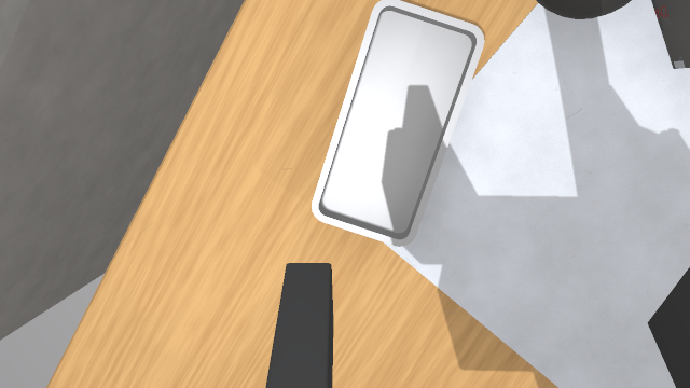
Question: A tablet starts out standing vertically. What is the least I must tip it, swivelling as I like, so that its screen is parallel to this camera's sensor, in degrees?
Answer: 79

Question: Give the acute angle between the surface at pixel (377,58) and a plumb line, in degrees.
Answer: 90

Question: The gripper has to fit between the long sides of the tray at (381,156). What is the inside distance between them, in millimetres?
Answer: 63

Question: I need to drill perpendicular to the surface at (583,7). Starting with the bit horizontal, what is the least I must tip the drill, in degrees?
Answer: 23

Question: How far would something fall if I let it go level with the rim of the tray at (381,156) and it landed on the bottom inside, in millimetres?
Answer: 18

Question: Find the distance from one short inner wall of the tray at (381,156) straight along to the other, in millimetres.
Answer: 140

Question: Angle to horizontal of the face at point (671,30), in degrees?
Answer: 90

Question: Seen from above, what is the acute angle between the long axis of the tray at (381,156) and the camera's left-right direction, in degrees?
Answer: 72

